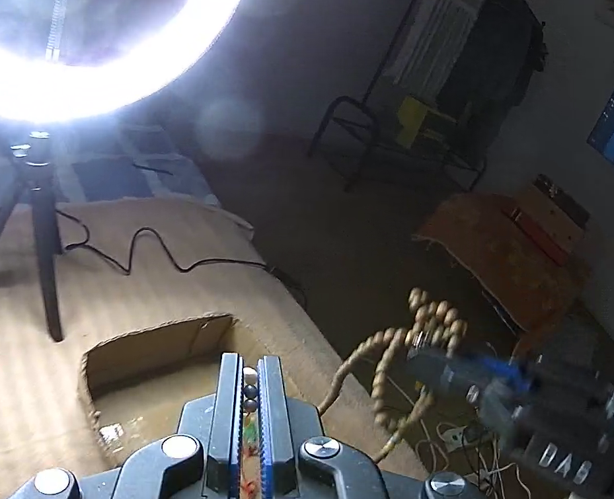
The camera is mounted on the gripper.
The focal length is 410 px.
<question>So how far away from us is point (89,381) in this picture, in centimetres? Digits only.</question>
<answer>30.5</answer>
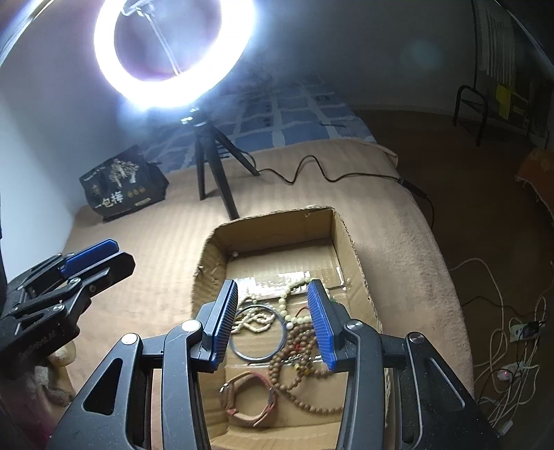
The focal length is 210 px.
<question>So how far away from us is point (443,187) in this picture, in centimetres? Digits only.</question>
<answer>72.3</answer>
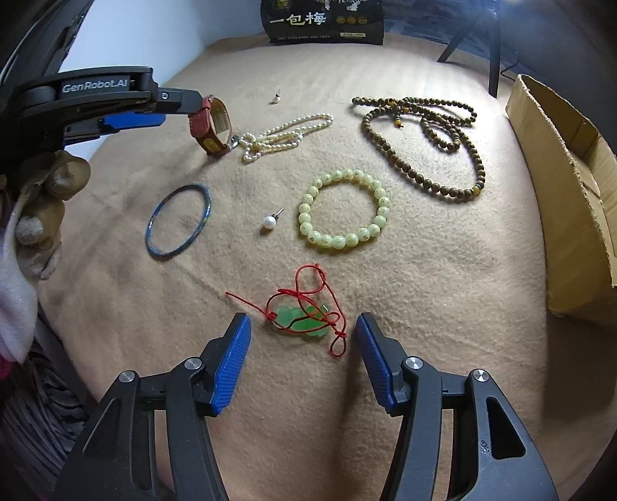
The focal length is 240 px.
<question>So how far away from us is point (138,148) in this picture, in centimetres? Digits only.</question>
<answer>25.0</answer>
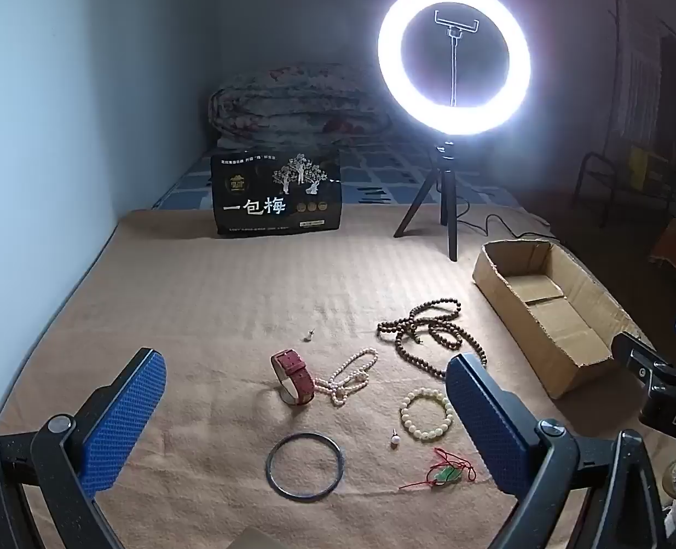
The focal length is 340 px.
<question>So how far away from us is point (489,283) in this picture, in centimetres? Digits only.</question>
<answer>45.4</answer>
